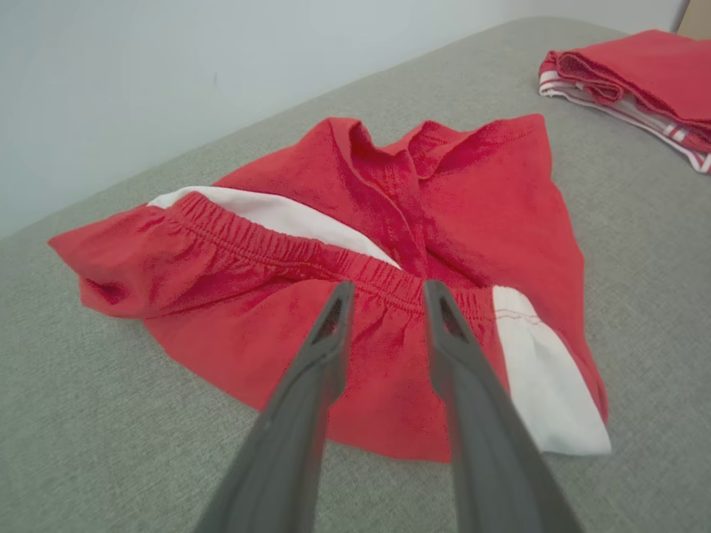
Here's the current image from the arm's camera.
the gathered elastic waistband near (264, 249) distance from viewpoint (m):
0.196
the spot at pixel (683, 225) or the spot at pixel (558, 45) farther away:
spot at pixel (558, 45)
the spot at pixel (296, 329) distance from lens (m):
0.181
est. distance the spot at pixel (555, 91) to the gathered elastic waistband near (264, 249) (m):
0.295
which farther the spot at pixel (75, 34) vs the spot at pixel (370, 381):
spot at pixel (75, 34)
the spot at pixel (555, 91) camera range (m):
0.310
camera-to-spot at pixel (612, 473) distance (m):
0.144
the spot at pixel (296, 329) distance from the spot at pixel (612, 473) (m):
0.161
